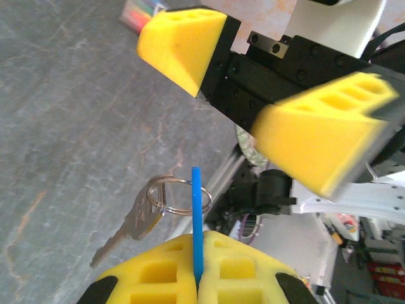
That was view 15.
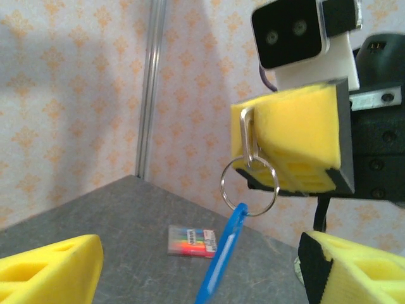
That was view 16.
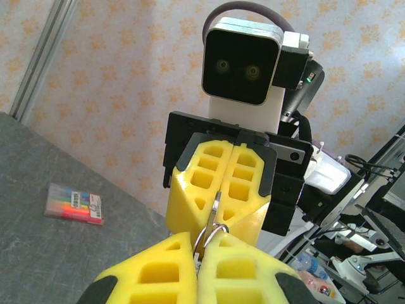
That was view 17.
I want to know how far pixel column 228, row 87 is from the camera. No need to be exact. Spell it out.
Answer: sixteen centimetres
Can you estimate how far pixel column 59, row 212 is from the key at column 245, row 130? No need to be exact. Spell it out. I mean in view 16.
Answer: seventy-five centimetres
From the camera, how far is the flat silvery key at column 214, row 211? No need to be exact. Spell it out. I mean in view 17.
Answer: eleven centimetres
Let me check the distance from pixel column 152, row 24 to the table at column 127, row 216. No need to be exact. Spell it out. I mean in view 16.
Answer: sixty-two centimetres
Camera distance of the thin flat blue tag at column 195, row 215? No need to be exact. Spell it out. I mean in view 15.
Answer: seven centimetres
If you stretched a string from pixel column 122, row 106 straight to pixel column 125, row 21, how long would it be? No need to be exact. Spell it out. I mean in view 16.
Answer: twenty-six centimetres
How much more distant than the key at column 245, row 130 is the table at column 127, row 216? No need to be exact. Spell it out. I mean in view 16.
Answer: sixty-four centimetres
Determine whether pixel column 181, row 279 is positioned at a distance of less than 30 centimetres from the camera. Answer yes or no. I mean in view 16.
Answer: no
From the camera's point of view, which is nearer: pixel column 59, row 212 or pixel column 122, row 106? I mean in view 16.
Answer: pixel column 59, row 212
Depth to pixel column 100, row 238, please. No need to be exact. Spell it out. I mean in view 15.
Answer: thirty-five centimetres
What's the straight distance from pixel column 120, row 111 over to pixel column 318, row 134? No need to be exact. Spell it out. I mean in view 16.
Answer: eighty-two centimetres
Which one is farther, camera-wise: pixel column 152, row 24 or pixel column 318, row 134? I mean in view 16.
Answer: pixel column 152, row 24
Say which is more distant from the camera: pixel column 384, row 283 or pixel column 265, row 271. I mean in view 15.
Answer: pixel column 384, row 283
